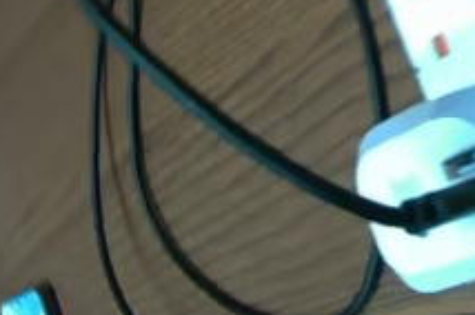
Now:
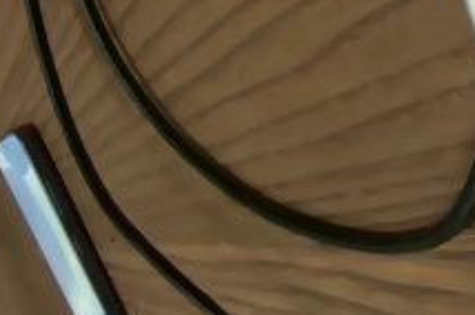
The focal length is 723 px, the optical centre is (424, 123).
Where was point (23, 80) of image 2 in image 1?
[50, 250]
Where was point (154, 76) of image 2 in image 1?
[176, 240]
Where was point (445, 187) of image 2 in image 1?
[352, 289]
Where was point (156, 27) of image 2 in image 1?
[185, 209]
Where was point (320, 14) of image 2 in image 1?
[293, 201]
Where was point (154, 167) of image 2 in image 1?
[160, 304]
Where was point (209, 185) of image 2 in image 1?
[204, 310]
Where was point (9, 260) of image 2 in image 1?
out of view
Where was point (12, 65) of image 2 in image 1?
[46, 237]
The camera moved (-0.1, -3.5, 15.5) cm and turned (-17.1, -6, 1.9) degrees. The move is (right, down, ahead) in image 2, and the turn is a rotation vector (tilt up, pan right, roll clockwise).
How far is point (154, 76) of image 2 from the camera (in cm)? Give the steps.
Same point in image 1: (176, 240)
Lens distortion: small
Without the rotation = (176, 240) rotated by (17.1, 6, -1.9) degrees = (260, 29)
Shift in x = 260 − 154 = 106 px
Pixels from centre = 260 − 424 = -164 px
Depth = (focal length × move right − pixels from centre × move ahead) / shift = (723 × (-0.1) − (-164) × 15.5) / 106 = (-72.3 − (-2542)) / 106 = 2469.7 / 106 = 23.3 cm
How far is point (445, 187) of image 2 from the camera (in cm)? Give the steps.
Same point in image 1: (352, 289)
Lens distortion: small
Without the rotation = (352, 289) rotated by (17.1, 6, -1.9) degrees = (431, 71)
Shift in y = 71 − 187 = -116 px
Pixels from centre = 71 − 123 = -52 px
Depth = (focal length × move down − pixels from centre × move ahead) / shift = (723 × (-3.5) − (-52) × 15.5) / (-116) = (-2530.5 − (-806)) / (-116) = -1724.5 / (-116) = 14.9 cm
